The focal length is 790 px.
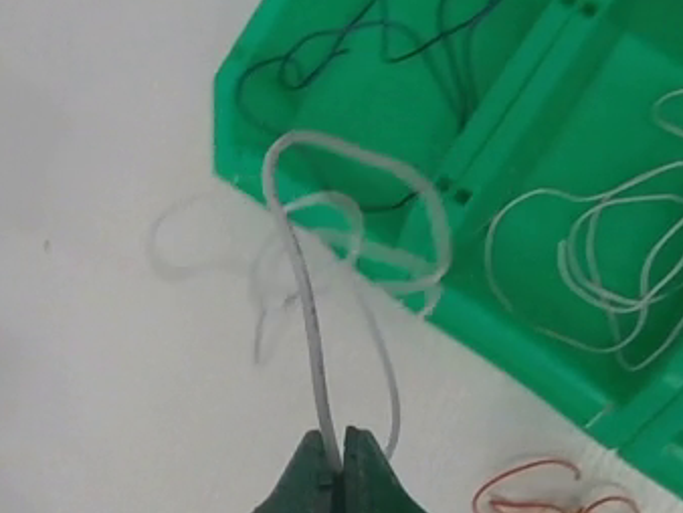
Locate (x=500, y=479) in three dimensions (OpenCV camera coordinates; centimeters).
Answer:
(8.1, 11.4, 39.2)

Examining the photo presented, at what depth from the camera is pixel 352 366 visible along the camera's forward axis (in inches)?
16.46

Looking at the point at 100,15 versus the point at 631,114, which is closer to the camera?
the point at 631,114

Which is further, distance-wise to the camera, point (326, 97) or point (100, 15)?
point (100, 15)

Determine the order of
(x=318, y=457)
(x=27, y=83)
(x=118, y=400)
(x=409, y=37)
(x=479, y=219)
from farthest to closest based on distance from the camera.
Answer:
(x=27, y=83), (x=118, y=400), (x=409, y=37), (x=479, y=219), (x=318, y=457)

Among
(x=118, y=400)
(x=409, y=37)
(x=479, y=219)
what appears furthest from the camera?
(x=118, y=400)

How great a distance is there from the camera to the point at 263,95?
1.279 ft

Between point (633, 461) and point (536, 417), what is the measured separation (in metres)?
0.060

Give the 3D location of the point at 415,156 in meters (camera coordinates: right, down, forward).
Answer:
(0.038, -0.050, 0.413)

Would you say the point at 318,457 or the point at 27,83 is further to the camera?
the point at 27,83

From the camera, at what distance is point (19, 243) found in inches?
18.83

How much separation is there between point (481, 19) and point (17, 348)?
32.4 centimetres

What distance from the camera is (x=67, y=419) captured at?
461mm

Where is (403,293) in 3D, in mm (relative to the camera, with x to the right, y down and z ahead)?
(29, 18, 372)

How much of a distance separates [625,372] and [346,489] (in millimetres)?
295

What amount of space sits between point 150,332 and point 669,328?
277mm

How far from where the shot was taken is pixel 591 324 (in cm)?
38.2

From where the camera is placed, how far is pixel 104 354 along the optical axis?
0.457 metres

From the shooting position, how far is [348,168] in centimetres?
41.9

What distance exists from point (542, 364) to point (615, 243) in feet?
0.249

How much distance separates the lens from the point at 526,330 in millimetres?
354

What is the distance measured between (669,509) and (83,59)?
40.5 centimetres

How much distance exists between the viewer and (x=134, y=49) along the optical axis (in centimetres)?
46.7
